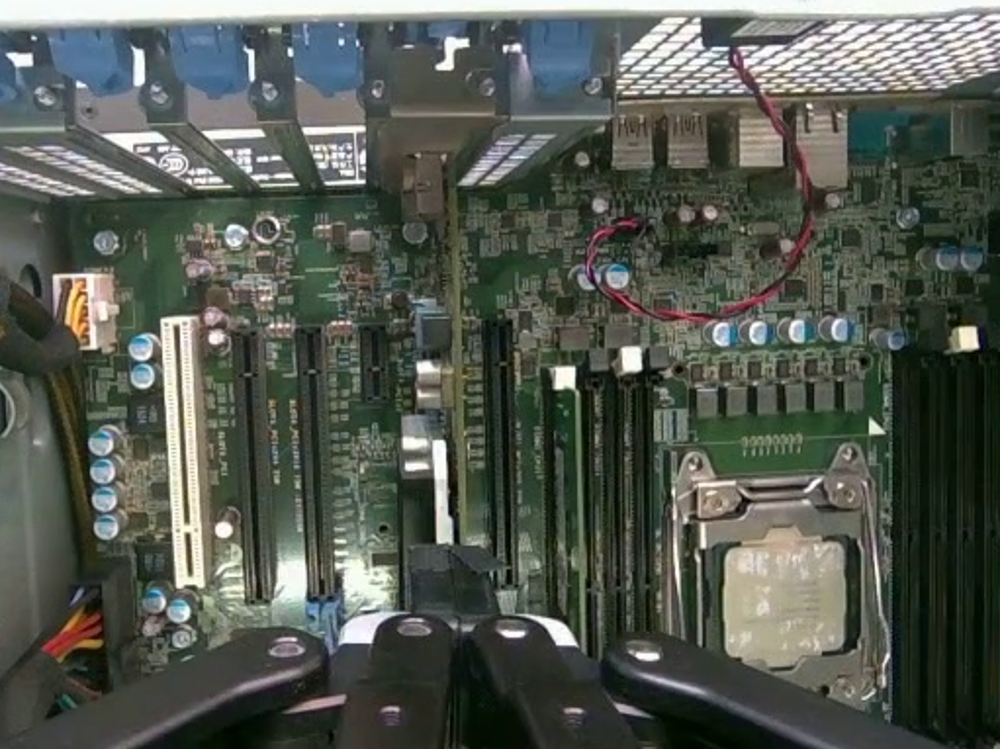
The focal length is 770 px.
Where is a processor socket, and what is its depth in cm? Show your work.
Position in the image: (783, 583)
Opposite edges: (667, 584), (880, 573)
Apparent size = √((880 - 667)² + (584 - 573)²) = 213 px
Real size ≈ 7.6 cm
Distance = focal length × real size / apparent size = 770 × 7.6 / 213 = 27.5 cm
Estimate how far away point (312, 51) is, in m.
0.133
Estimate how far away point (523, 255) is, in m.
0.258
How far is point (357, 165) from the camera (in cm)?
21.3
